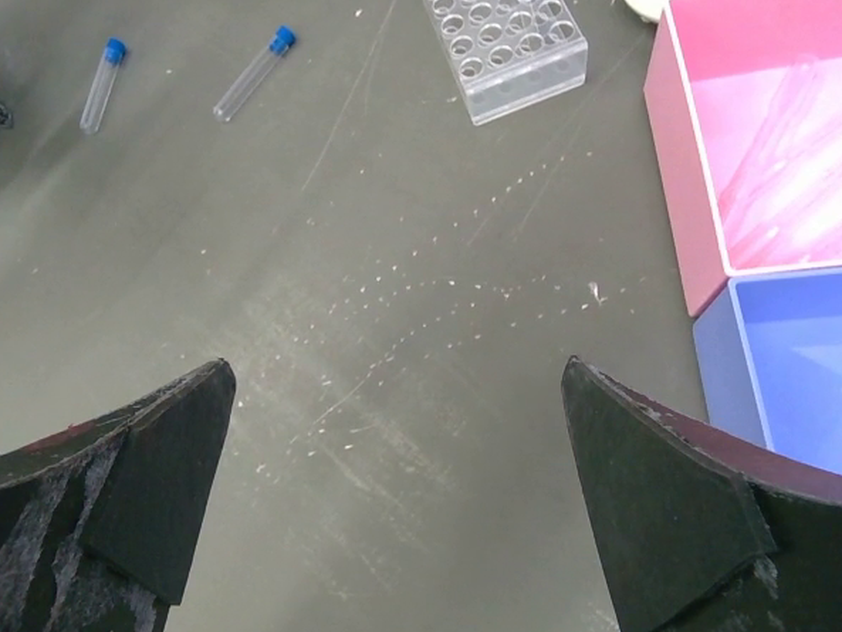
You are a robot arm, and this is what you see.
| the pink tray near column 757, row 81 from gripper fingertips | 30.6 cm. |
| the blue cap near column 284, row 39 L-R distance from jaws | 8.9 cm to the left. |
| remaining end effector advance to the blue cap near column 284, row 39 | 33.2 cm. |
